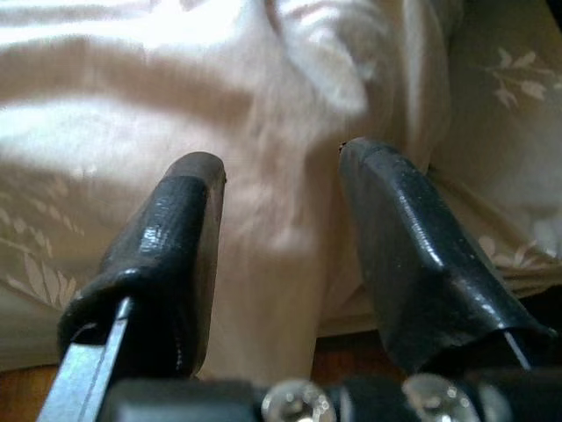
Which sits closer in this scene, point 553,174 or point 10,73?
point 10,73

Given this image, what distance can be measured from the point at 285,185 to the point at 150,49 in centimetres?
9.3

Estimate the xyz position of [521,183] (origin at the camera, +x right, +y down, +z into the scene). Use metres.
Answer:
(0.203, -0.020, 0.294)

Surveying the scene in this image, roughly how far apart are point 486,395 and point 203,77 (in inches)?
5.73

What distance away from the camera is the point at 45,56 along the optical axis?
179 millimetres

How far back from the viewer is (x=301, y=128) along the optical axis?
142 mm

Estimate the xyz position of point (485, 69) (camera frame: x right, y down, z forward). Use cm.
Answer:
(19.8, -13.5, 33.9)

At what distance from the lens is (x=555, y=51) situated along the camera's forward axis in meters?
0.346

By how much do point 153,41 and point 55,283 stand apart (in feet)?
0.652

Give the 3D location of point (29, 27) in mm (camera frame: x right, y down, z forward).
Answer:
(-139, -99, 192)

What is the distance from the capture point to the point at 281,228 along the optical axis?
14.6 centimetres

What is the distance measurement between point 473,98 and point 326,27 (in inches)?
8.74

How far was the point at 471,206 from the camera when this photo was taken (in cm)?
28.6

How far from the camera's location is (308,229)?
0.484ft

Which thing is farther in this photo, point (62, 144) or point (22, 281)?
point (22, 281)

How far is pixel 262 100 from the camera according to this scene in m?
0.146

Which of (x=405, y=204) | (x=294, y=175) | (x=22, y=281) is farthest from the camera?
(x=22, y=281)

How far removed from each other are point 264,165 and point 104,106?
0.086 m

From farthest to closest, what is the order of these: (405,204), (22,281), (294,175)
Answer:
(22,281), (294,175), (405,204)

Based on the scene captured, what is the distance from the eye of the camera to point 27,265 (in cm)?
26.1

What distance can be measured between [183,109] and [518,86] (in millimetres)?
331

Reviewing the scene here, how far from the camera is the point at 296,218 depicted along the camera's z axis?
0.145 meters

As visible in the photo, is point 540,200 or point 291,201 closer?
point 291,201
